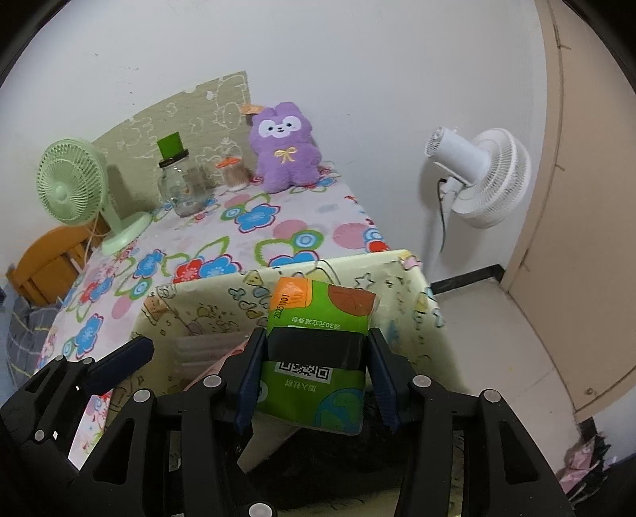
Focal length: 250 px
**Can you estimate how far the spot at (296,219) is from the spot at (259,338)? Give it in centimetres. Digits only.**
30.4

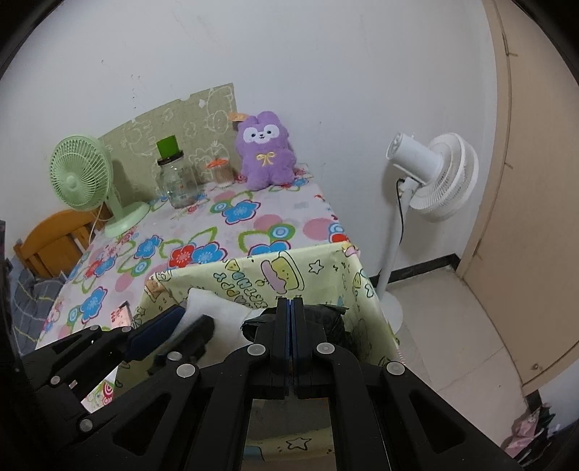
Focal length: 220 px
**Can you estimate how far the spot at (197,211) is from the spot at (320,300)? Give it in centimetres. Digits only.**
39.7

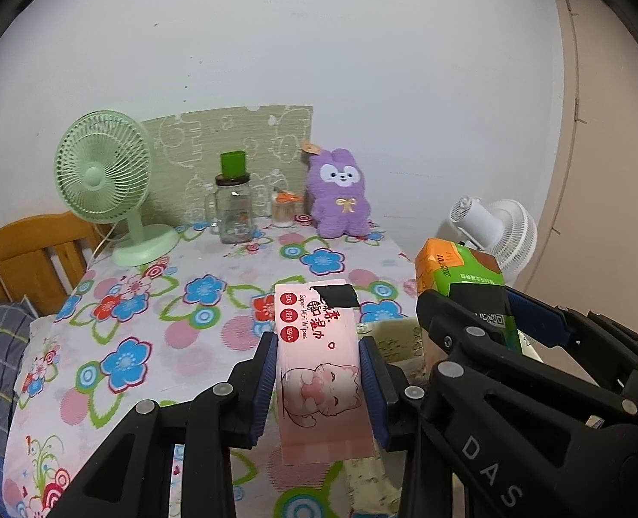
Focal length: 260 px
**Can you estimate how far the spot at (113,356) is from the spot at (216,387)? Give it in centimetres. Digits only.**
32.8

